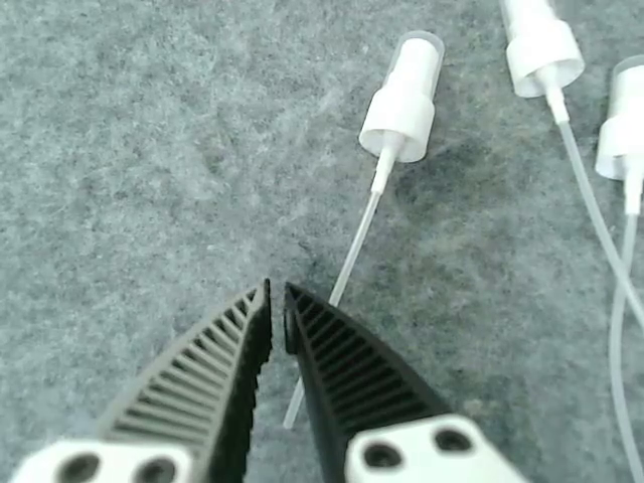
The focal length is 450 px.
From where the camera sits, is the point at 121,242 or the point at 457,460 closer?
the point at 457,460

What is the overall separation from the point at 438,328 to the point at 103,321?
104mm

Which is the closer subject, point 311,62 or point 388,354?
point 388,354

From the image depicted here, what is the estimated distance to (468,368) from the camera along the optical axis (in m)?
0.14

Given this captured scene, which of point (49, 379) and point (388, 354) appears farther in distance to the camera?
point (49, 379)

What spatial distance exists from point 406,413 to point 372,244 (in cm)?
6.9

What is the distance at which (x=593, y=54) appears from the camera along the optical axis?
0.17 metres

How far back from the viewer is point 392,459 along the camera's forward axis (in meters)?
0.07

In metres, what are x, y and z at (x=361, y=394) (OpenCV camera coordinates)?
(0.008, 0.030, 0.091)

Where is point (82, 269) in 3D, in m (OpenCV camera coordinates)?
(-0.075, 0.008, 0.144)

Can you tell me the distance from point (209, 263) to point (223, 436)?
70 millimetres

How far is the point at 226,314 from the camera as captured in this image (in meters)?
0.12

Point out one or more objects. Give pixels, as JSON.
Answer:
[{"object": "clear cap", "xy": [403, 102]}]

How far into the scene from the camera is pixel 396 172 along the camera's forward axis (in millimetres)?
153

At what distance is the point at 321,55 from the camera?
16.2 centimetres

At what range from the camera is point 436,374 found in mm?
140

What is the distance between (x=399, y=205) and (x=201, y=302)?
0.07 meters

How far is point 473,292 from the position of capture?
5.73 inches
